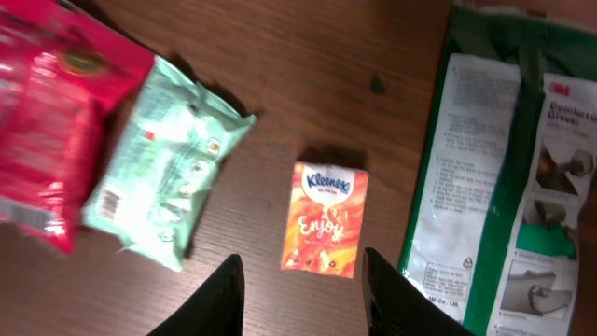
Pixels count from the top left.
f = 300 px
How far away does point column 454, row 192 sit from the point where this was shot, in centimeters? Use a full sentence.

The range from the camera to point column 454, row 192 is 22.7 centimeters.

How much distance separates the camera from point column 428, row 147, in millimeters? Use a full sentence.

The distance from the camera to point column 428, row 147 is 230 millimeters.

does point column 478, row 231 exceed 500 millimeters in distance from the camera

nope

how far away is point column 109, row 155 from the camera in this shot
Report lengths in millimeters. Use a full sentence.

From the viewpoint of this photo, point column 109, row 155 is 229 millimeters away.

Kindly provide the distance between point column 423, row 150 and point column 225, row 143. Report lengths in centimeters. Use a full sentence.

Point column 423, row 150 and point column 225, row 143 sit about 14.9 centimeters from each other.

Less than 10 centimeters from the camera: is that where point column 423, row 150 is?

nope

